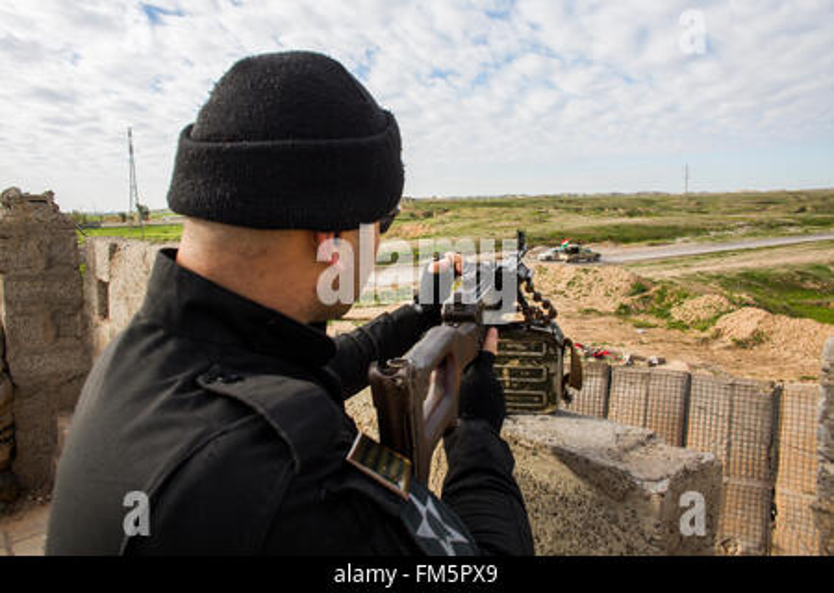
Is the black knit beanie located at <290, 149> nearer to the point the photo was taken from than the concrete block located at <610, 488>? Answer: Yes
Which is the far one, the rifle located at <458, 343> or the man located at <269, 356>? Answer: The rifle
Depth reading at pixel <214, 456>? (in mm) Answer: 546 mm
Pixel <173, 482> or pixel <215, 139>, farther from camera? Answer: Pixel <215, 139>
distance from camera to pixel <490, 503>? (in mm) Answer: 718 mm
Estimate the real-world distance between the man located at <269, 356> and the rifle located at <458, 343>. (in mm) Answer: 315 mm
